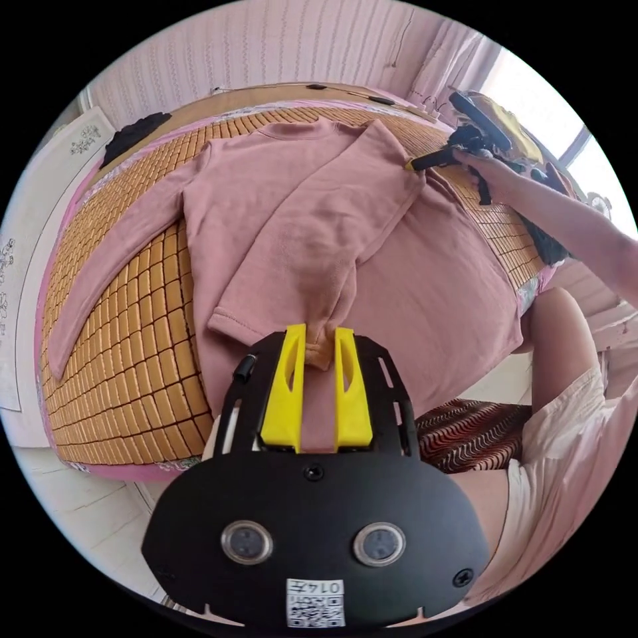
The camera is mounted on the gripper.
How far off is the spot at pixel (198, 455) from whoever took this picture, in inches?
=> 6.3 in
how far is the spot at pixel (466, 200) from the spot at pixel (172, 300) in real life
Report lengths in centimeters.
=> 64.2 cm
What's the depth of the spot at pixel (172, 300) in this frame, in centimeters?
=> 19.5 cm
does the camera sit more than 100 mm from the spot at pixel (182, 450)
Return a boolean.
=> True
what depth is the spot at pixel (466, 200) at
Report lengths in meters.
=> 0.319 m
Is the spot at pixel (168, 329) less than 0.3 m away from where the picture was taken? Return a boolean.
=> True
